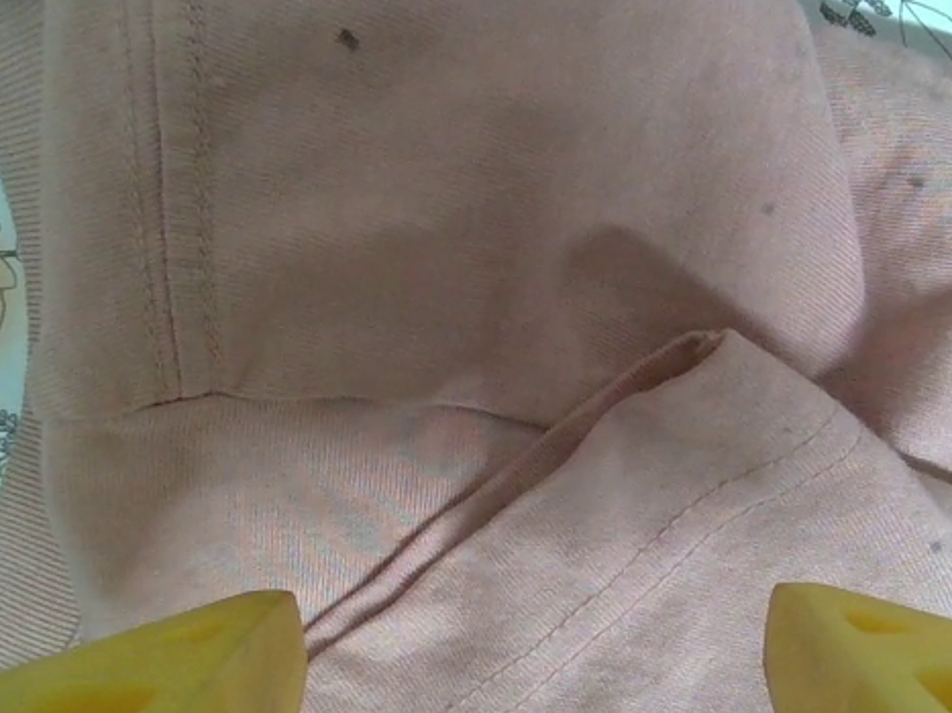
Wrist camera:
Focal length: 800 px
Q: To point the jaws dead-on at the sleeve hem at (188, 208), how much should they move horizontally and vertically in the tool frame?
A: left 46 mm, then up 41 mm
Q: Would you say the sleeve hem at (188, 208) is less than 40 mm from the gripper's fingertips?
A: nope
